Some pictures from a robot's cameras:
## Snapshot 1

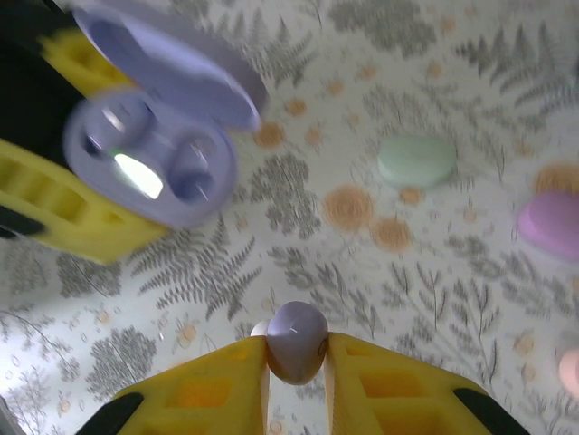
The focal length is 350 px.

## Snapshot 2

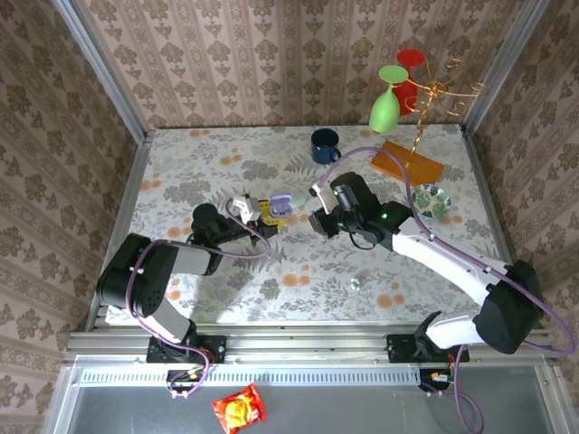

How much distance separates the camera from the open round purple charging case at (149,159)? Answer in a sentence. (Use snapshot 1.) The open round purple charging case at (149,159) sits about 0.12 m away.
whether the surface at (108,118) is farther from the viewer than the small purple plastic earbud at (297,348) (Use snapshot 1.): Yes.
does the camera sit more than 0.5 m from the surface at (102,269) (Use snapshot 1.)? No.
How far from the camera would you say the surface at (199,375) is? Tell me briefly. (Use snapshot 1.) Roughly 0.07 m from the viewpoint.
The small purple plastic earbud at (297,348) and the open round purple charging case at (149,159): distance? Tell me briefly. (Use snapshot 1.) Looks like 0.08 m.
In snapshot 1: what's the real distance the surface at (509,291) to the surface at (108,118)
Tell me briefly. Straight line: 0.28 m.
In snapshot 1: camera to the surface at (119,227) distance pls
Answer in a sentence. I'd say 0.12 m.
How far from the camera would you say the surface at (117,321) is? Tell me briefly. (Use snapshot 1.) Around 0.30 m.
